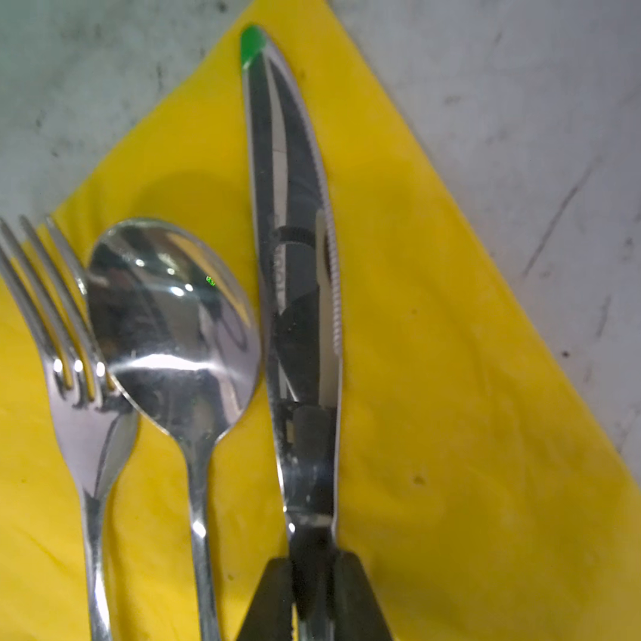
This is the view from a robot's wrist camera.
- If paint floods the photo upward from the bottom, does the knife at pixel <296, 248> stay clear of it longer than the fork at pixel <90, 434>?
- yes
- Which way should I push the spoon at pixel <177, 334> to get it farther from the knife at pixel <296, 248>: right or left, from the camera's view?
- left
- Rotate the picture 90 degrees clockwise: which edge, bottom or top, is the spoon at pixel <177, 334> now closer to?
- top
- Would it be a mistake to describe the fork at pixel <90, 434> as being to the left of the knife at pixel <296, 248> in this photo?
- no
- Scanning this photo from top to bottom, which of the fork at pixel <90, 434> or the knife at pixel <296, 248> do you reach last?
- the fork
